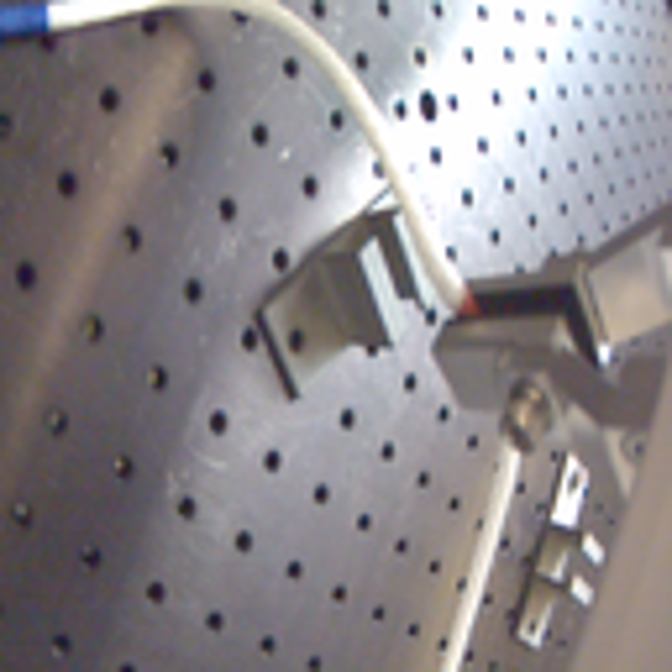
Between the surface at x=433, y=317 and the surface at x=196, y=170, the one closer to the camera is the surface at x=196, y=170.
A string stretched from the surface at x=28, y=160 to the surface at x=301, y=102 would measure 100 mm.
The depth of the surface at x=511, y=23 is 274 mm.
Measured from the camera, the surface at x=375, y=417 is 227 mm away.
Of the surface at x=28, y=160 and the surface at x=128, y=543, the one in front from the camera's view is the surface at x=28, y=160.
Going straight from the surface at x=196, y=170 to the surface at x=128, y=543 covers 96 mm.
